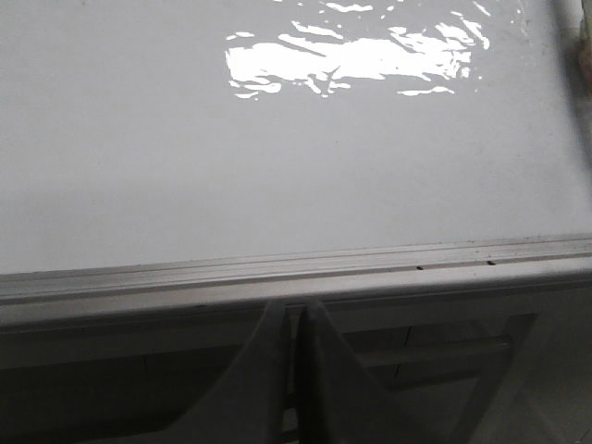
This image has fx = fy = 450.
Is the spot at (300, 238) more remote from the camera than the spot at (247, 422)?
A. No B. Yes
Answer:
B
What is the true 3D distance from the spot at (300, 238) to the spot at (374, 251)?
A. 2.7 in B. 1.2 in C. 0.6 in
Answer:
B
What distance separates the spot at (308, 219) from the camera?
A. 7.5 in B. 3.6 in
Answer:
A
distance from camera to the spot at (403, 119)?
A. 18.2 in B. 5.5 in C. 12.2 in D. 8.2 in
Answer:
D
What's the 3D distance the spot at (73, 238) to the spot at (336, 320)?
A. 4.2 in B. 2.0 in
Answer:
A
